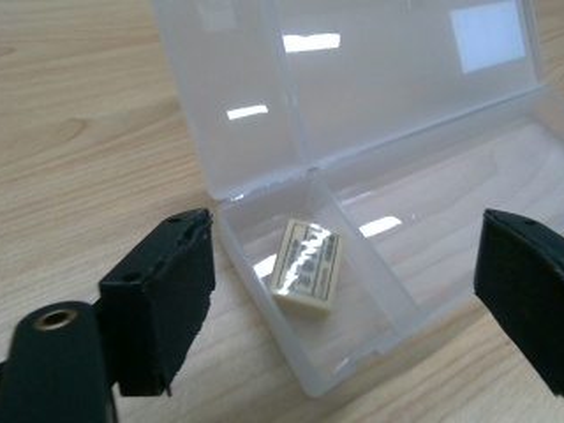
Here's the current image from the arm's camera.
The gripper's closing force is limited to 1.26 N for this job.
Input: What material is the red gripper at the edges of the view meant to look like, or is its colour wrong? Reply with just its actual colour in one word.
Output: Black
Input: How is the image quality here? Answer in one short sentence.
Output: The image is a bit soft and grainy, with bright glare reflecting off the plastic.
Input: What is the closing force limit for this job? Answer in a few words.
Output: 1.26 N
Input: What's the distance from my viewpoint to the eraser @ <307, 267>? A rough figure will do.
Output: 14 cm.
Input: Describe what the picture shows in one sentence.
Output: A black gripper is positioned over an open, clear plastic case with a small cream-coloured block in one compartment, on a wood-grain surface.
